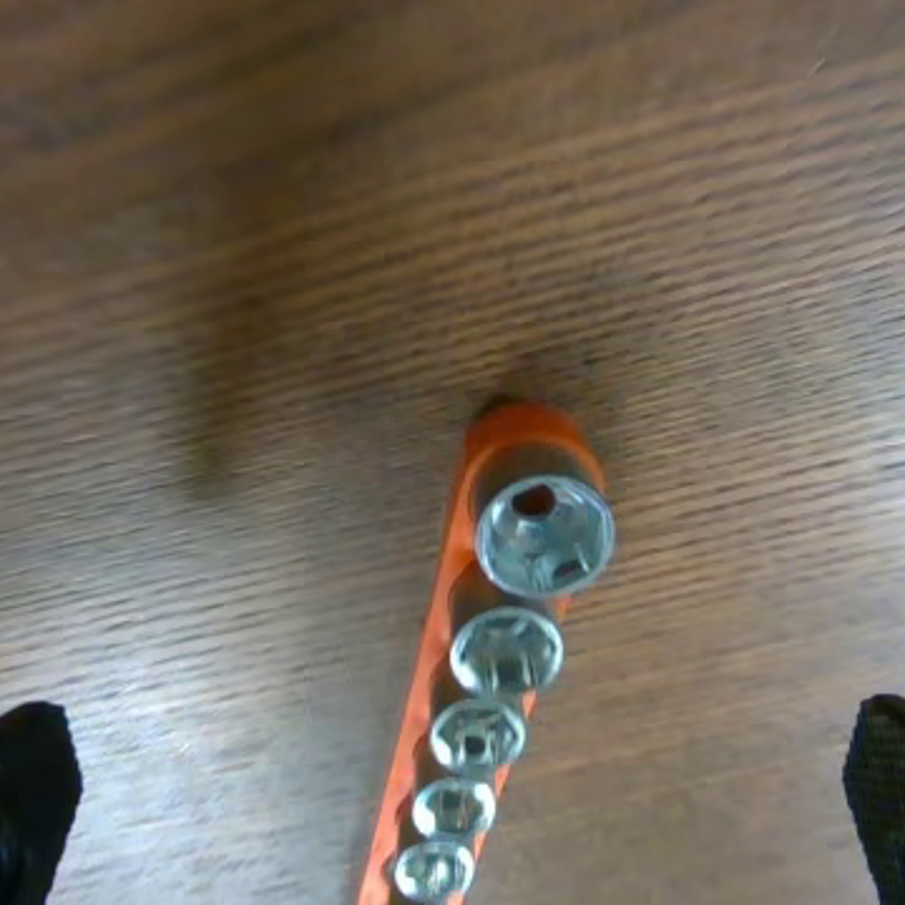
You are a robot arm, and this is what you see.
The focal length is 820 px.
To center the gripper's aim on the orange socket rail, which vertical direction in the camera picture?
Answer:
up
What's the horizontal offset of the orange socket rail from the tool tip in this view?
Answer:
right by 0.8 centimeters
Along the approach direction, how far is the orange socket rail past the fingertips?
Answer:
about 2.4 centimeters
